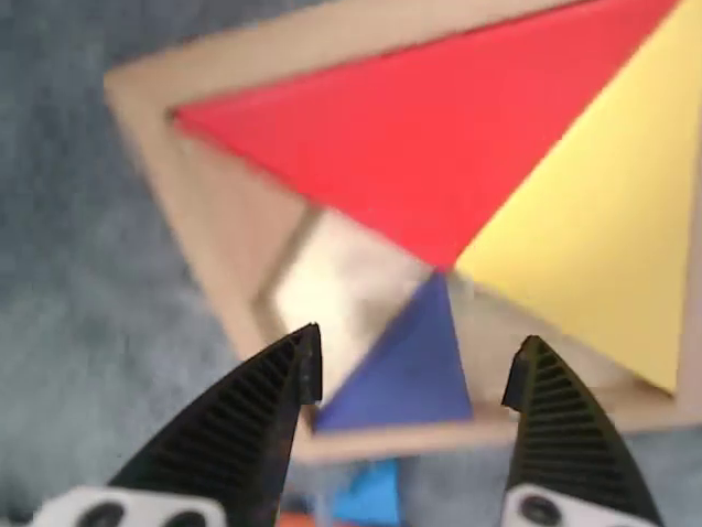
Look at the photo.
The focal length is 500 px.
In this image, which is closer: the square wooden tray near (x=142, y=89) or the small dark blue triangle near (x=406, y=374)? the square wooden tray
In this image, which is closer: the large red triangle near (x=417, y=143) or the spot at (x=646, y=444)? the large red triangle near (x=417, y=143)
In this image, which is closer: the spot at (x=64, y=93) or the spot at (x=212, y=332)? the spot at (x=64, y=93)
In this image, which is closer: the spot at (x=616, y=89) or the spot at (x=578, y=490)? the spot at (x=578, y=490)
